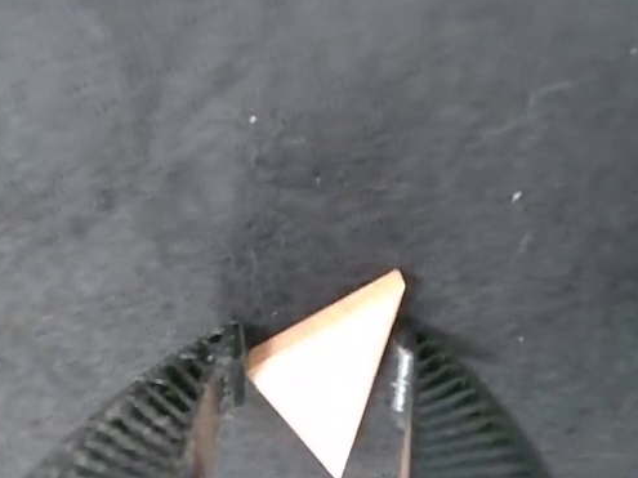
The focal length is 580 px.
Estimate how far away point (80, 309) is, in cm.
11.5
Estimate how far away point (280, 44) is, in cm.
9.0
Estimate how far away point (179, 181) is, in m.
0.101
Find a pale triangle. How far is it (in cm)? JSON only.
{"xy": [330, 378], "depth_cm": 11.1}
